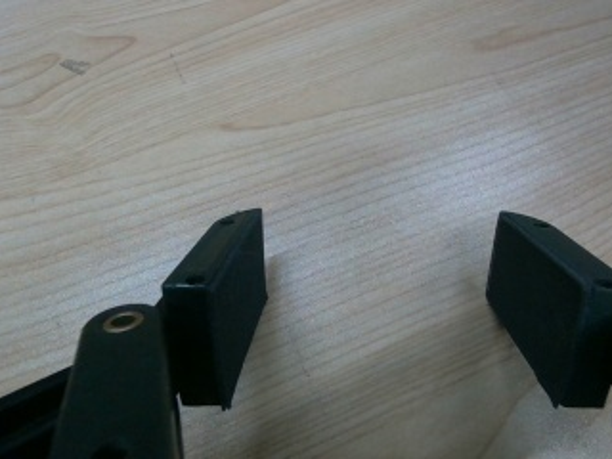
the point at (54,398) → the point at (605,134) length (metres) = 0.154
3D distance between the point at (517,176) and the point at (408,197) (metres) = 0.034
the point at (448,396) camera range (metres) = 0.095
